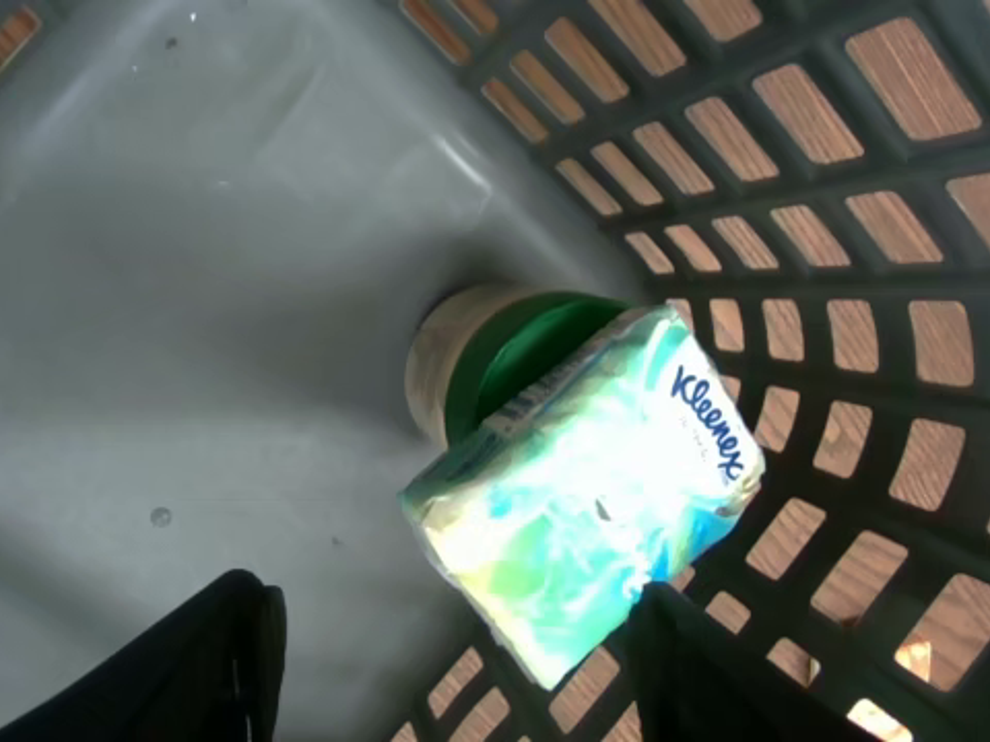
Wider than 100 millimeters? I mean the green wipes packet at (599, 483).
No

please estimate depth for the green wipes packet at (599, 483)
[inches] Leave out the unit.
5.6

